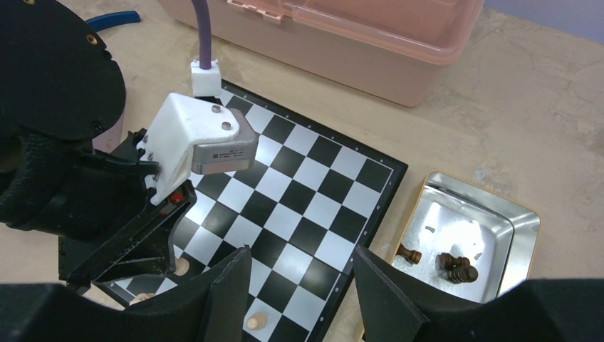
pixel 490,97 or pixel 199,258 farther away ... pixel 490,97
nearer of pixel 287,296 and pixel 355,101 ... pixel 287,296
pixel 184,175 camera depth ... 18.5cm
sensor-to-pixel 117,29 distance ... 47.9cm
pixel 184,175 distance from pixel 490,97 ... 38.7cm
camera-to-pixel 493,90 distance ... 39.8cm
